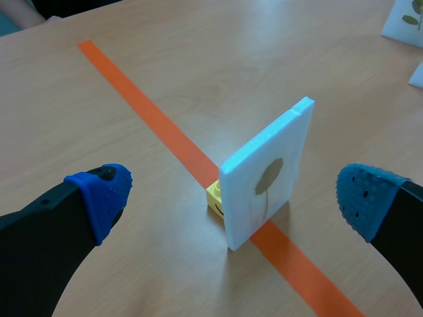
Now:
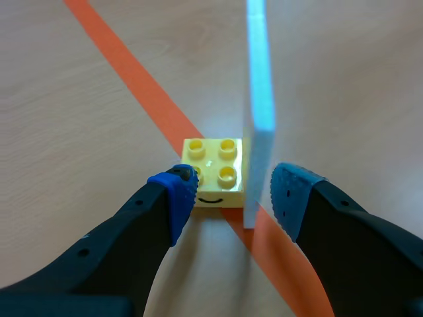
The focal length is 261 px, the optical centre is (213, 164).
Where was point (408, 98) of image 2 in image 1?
[396, 140]
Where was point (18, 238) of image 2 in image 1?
[88, 276]
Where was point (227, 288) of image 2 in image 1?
[271, 308]
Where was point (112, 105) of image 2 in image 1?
[151, 156]
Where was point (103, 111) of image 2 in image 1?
[144, 162]
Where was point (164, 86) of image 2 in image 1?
[193, 138]
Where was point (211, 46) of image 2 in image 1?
[228, 101]
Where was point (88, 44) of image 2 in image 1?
[123, 103]
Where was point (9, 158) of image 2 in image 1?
hidden
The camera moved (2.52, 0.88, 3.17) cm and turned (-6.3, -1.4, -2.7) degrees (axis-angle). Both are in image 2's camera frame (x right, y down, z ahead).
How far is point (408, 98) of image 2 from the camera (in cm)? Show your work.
Same point in image 1: (396, 140)
Lens distortion: small
Corrected for the turn = (396, 140) rotated by (6.3, 1.4, 2.7) degrees = (410, 119)
Parallax in y = 119 - 98 = 21 px
Pixels from centre = 119 - 164 = -45 px
Depth = (focal length * move down - pixels from centre * move ahead) / parallax = (261 * 0.88 - (-45) * 3.17) / 21 = (229.68 - (-142.65)) / 21 = 372.33 / 21 = 17.7 cm
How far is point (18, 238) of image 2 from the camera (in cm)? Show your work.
Same point in image 1: (88, 276)
Lens distortion: small
Corrected for the turn = (88, 276) rotated by (6.3, 1.4, 2.7) degrees = (96, 237)
Parallax in x = 96 - 18 = 78 px
Pixels from centre = 96 - 213 = -117 px
Depth = (focal length * move right - pixels from centre * move ahead) / parallax = (261 * 2.52 - (-117) * 3.17) / 78 = (657.72 - (-370.89)) / 78 = 1028.61 / 78 = 13.2 cm
